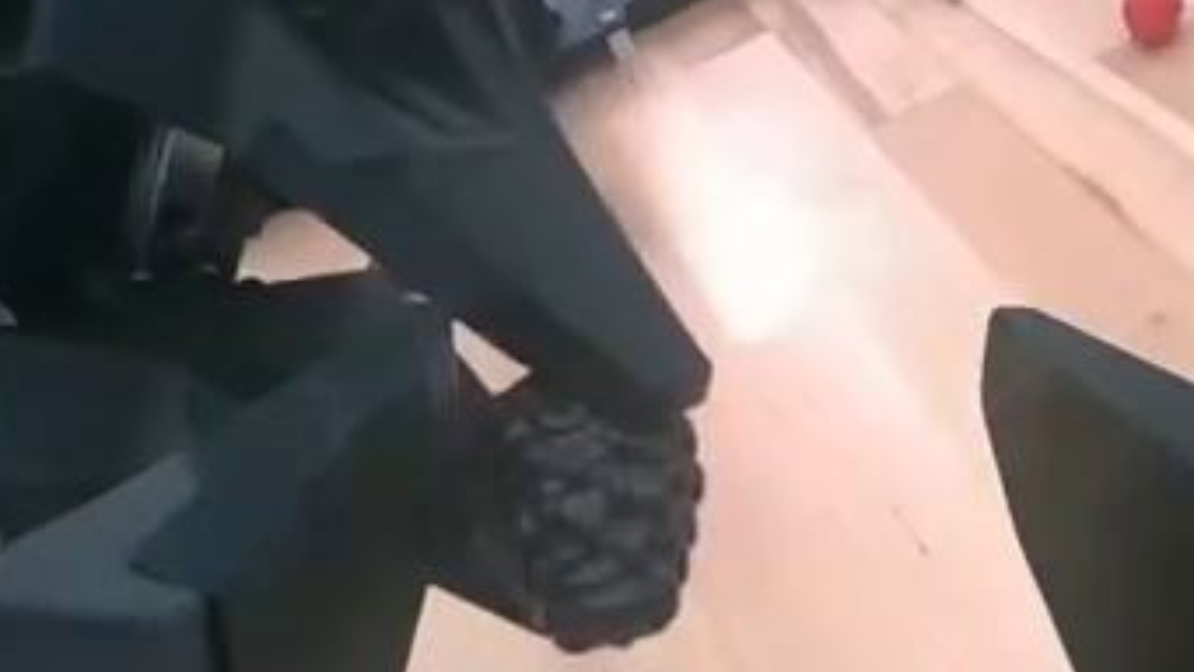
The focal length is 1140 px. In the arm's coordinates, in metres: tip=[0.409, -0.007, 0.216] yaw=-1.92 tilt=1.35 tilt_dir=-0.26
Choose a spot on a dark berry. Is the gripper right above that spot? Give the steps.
Dark berry: pixel (565, 491)
Going straight down, the gripper lands: below the picture
Gap right in the picture ≈ -0.021 m
Gap up in the picture ≈ -0.003 m
Picture right, in the arm's axes = (cos(yaw), sin(yaw)) = (cos(-1.92), sin(-1.92)) = (-0.342, -0.940)
Picture up, in the arm's axes = (-sin(yaw), cos(yaw)) = (0.940, -0.342)
Move = gap right × picture right + gap up × picture up = -0.021 × (-0.342, -0.940) + (-0.003) × (0.940, -0.342) = (0.004, 0.021) m
New position = tip + move = (0.409, -0.007) + (0.004, 0.021) = (0.413, 0.014) m
Length of the move = √(0.004² + 0.021²) = 0.021 m
Lined up (within 0.02 m)? 0.021 ≥ 0.02, so no
